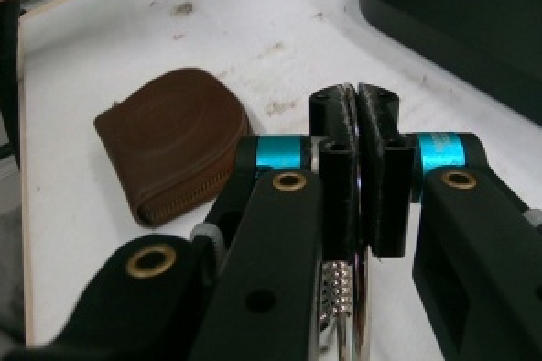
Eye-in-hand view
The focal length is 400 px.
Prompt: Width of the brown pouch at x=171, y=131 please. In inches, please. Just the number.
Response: 3.2

